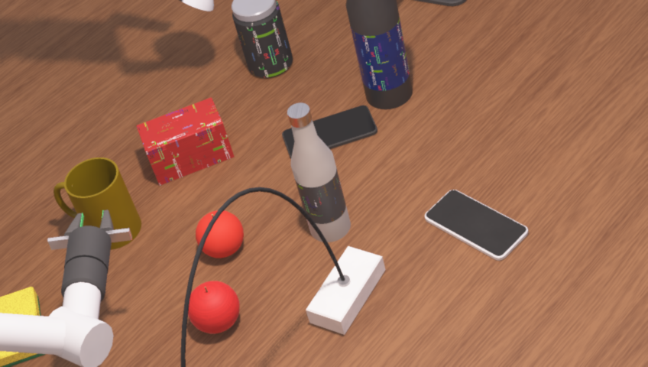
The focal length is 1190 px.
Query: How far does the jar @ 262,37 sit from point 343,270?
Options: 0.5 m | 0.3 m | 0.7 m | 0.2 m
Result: 0.5 m
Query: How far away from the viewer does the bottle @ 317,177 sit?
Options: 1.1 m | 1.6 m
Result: 1.6 m
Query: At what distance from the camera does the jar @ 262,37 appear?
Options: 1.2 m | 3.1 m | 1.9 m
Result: 1.9 m
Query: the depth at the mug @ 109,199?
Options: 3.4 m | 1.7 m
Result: 1.7 m
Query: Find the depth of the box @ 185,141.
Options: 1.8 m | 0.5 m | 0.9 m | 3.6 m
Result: 1.8 m
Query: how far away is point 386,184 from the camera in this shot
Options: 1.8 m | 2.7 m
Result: 1.8 m
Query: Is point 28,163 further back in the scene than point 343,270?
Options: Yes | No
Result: Yes
